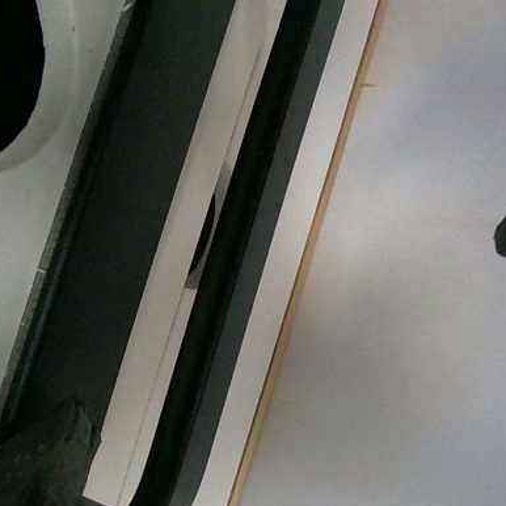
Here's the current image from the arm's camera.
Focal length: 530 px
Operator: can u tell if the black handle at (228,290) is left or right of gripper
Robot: left
